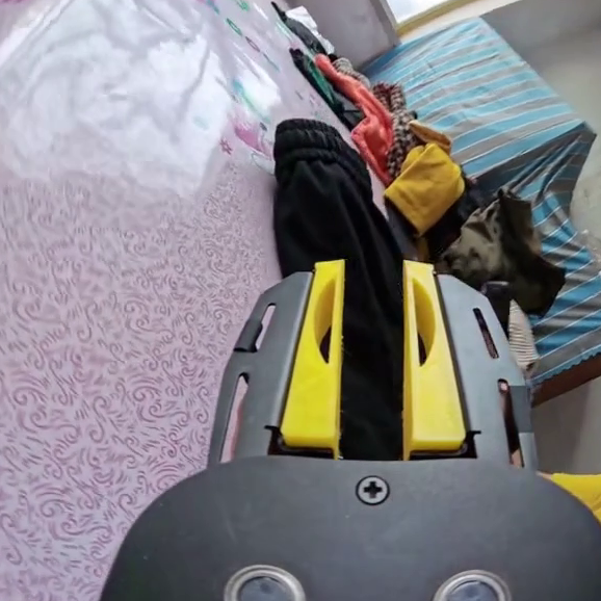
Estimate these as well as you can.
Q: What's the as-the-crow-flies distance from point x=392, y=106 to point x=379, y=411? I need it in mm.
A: 867 millimetres.
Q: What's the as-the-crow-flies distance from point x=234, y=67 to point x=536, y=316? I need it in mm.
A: 1211 millimetres.
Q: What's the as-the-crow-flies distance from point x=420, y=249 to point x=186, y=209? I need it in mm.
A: 650 millimetres.
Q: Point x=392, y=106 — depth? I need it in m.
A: 0.724 metres.
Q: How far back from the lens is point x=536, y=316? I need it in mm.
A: 882 millimetres.
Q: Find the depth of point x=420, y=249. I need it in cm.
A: 68.8 centimetres.
